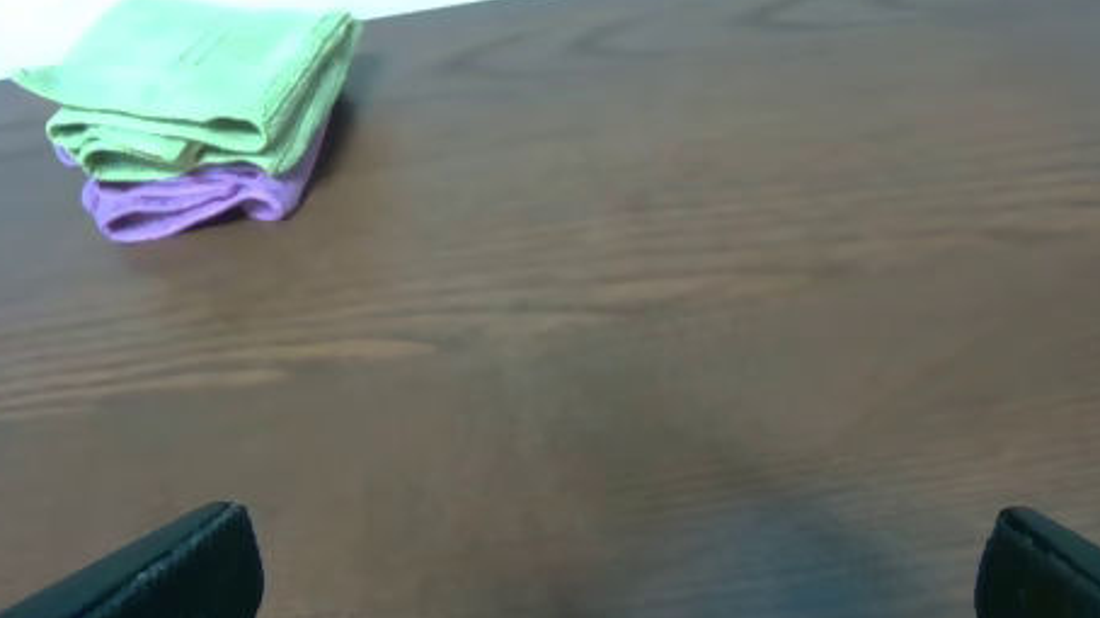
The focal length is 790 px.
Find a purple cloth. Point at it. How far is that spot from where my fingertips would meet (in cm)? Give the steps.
Where the fingertips would meet: at (603, 549), depth ≈ 9.5 cm
Purple cloth: at (151, 209), depth ≈ 39.6 cm
Ahead = object depth − fingertip depth = 39.6 − 9.5 = 30.1 cm
Right of the fingertips ≈ -23.2 cm
Down from the fingertips ≈ -6.5 cm
Distance = √(ahead² + right² + down²) = √(30.1² + (-23.2)² + (-6.5)²) = 38.6 cm
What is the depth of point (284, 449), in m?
0.29
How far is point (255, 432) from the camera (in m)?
0.30
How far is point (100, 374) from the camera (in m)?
0.33
